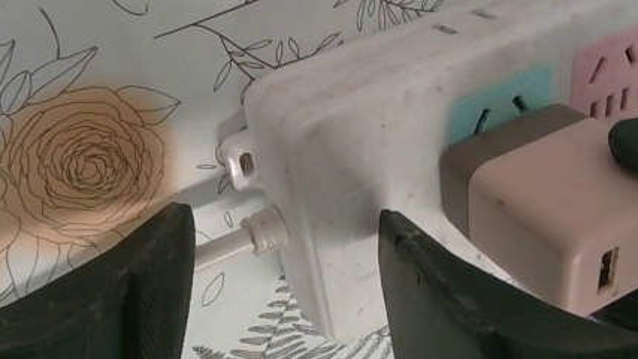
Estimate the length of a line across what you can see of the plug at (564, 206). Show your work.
Real span ≈ 3.7 cm
Endpoints: (510, 273), (609, 151)
Span in pixels = sqrt((609 - 510)^2 + (273 - 151)^2) = 157 px
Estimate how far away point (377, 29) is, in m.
0.165
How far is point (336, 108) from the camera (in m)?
0.133
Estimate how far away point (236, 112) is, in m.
0.158
